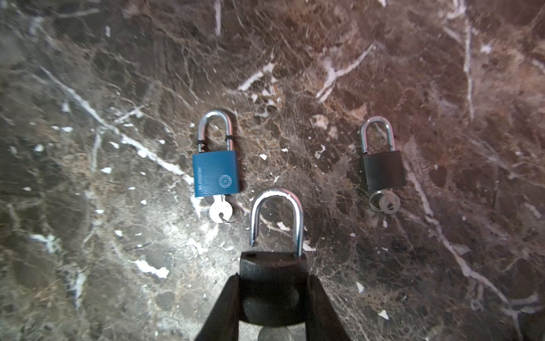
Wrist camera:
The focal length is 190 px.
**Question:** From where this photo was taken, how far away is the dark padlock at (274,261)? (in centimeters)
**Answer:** around 8.5 centimeters

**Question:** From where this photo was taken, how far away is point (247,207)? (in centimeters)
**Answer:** around 16.9 centimeters

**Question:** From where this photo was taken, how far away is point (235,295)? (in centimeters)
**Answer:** around 7.5 centimeters

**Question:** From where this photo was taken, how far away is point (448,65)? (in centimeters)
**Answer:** around 17.2 centimeters

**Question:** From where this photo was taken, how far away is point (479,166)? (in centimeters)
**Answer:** around 16.5 centimeters

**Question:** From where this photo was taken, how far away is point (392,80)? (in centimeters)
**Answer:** around 17.3 centimeters

